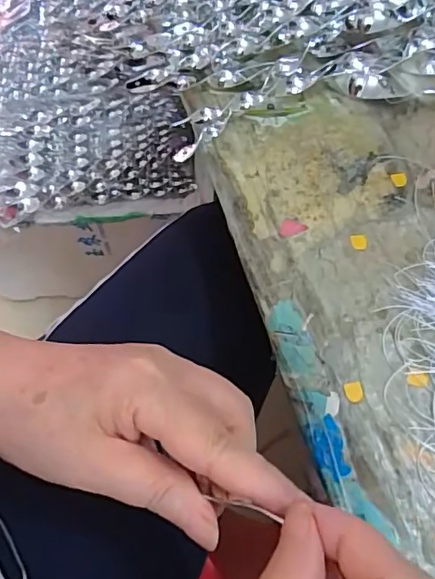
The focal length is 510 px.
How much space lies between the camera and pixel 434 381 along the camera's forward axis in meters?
0.304

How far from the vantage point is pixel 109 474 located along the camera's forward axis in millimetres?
221

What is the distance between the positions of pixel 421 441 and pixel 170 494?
0.486 ft

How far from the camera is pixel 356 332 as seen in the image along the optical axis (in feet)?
1.052

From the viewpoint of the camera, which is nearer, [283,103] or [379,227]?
[379,227]

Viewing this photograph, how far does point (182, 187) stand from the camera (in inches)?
31.14

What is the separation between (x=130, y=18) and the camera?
418 mm

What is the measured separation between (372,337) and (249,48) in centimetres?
24.8

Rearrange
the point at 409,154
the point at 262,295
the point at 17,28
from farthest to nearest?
the point at 17,28 > the point at 409,154 > the point at 262,295

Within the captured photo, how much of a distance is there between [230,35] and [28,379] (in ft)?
1.000

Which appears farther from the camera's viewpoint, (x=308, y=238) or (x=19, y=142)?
(x=19, y=142)

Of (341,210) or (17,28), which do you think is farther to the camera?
(17,28)

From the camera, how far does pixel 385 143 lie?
1.241 feet

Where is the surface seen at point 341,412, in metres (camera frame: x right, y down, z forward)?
(0.070, 0.067, 0.301)

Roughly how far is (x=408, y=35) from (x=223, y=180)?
197 mm

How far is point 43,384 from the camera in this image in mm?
216

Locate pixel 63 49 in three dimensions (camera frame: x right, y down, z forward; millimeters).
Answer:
(-255, -397, 811)

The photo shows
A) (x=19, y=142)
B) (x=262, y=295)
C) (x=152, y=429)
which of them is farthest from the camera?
(x=19, y=142)

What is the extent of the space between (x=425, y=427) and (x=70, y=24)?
86.2 cm

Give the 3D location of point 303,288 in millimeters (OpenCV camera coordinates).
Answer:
(56, -3, 334)

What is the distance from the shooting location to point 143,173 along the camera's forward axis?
2.576 feet

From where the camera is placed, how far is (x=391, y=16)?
0.378 meters

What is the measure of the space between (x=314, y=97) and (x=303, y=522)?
0.322 metres
